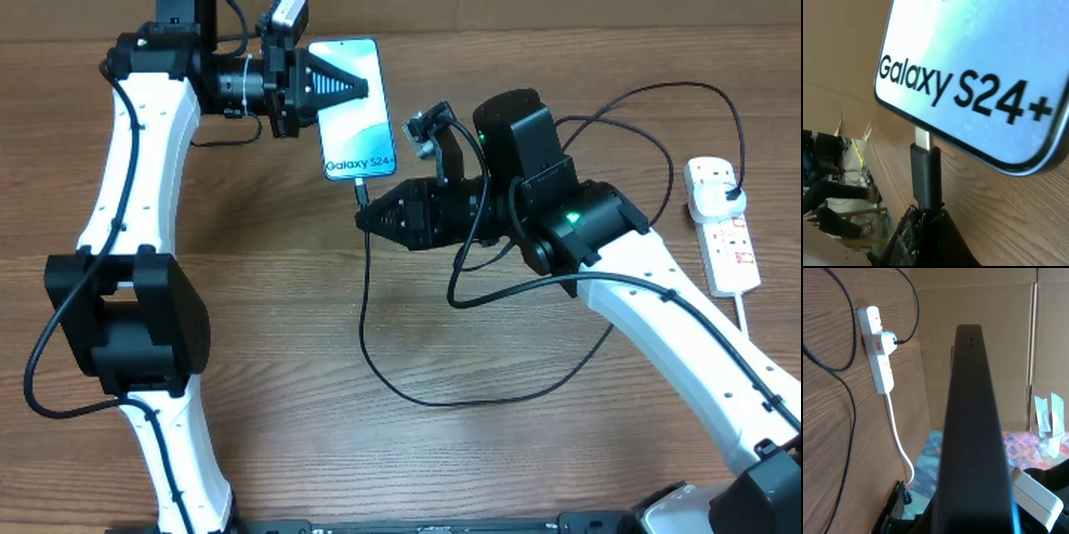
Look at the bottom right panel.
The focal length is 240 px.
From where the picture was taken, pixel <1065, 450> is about 40.2 in away.
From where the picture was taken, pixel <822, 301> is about 17.8 in away.
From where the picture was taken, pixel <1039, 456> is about 41.8 in away.
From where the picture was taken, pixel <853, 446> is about 21.0 in away.
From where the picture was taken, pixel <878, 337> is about 21.9 in away.
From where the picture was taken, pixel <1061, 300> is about 30.7 in away.
